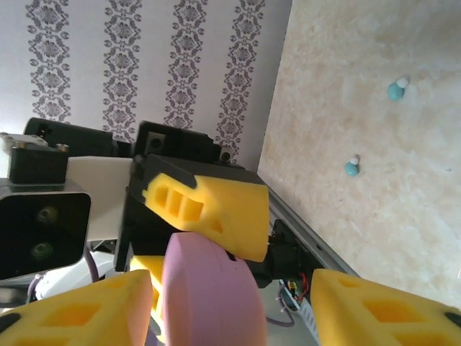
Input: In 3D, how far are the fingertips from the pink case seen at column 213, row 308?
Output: 13 millimeters
